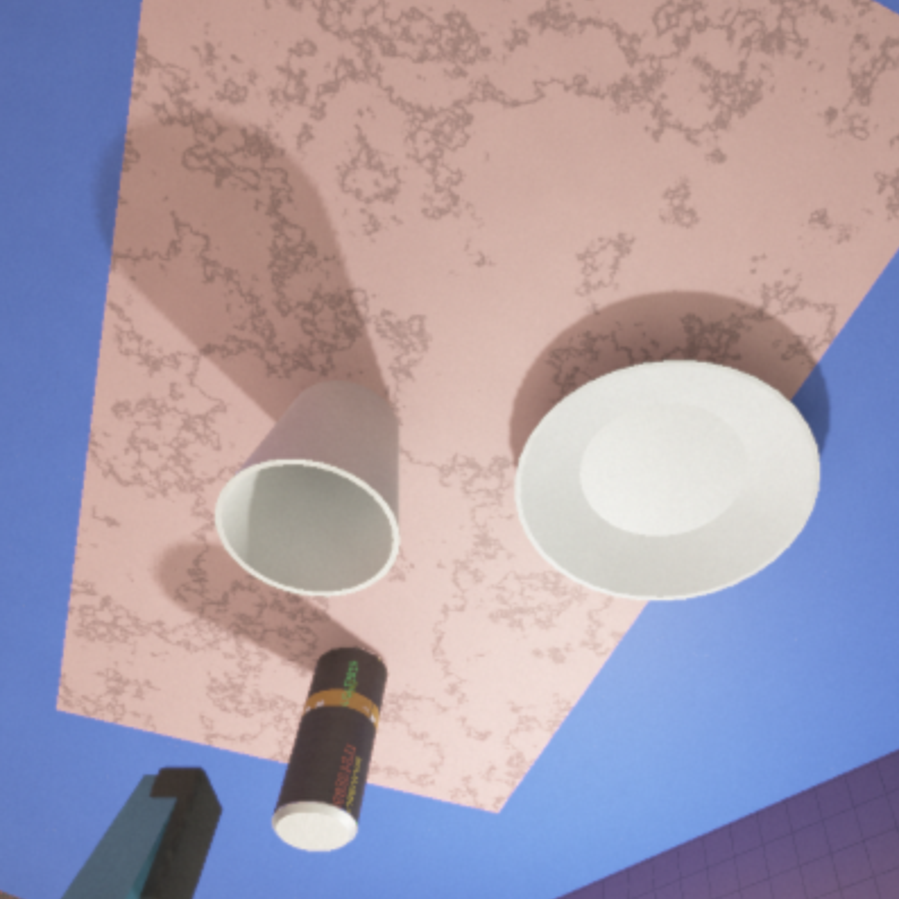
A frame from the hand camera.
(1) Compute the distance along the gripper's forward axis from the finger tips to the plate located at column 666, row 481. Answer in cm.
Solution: 34.5 centimeters
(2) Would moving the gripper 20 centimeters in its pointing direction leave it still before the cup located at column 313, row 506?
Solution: yes
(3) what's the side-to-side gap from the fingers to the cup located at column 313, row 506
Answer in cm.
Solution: left by 14.7 centimeters
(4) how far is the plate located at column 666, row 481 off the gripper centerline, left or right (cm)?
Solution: right by 6.2 centimeters
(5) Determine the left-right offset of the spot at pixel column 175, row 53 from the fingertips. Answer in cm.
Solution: left by 17.5 centimeters
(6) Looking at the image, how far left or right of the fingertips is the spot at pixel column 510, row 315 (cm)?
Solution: left by 3.0 centimeters
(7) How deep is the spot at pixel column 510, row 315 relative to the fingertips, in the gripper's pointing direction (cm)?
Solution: 35.0 centimeters
